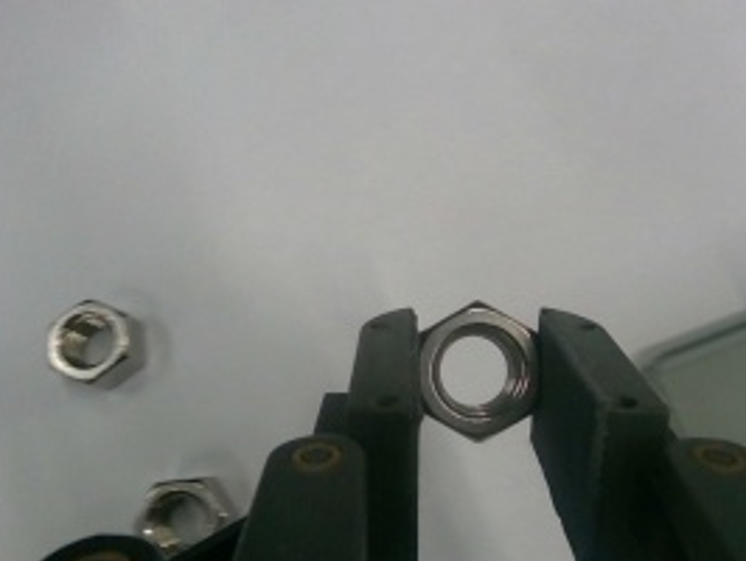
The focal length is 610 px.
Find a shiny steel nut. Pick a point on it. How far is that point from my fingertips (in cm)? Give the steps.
Where the fingertips would meet: pixel (467, 371), depth ≈ 11.2 cm
Shiny steel nut: pixel (96, 363), depth ≈ 16.6 cm
Forward = object depth - fingertip depth = 16.6 - 11.2 = 5.4 cm
Right of the fingertips ≈ -9.7 cm
Down from the fingertips ≈ 0.1 cm
Total distance = √(forward² + right² + down²) = √(5.4² + (-9.7)² + 0.1²) = 11.1 cm
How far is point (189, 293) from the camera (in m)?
0.173
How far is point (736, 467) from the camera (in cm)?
6.9
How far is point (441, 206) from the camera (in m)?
0.180
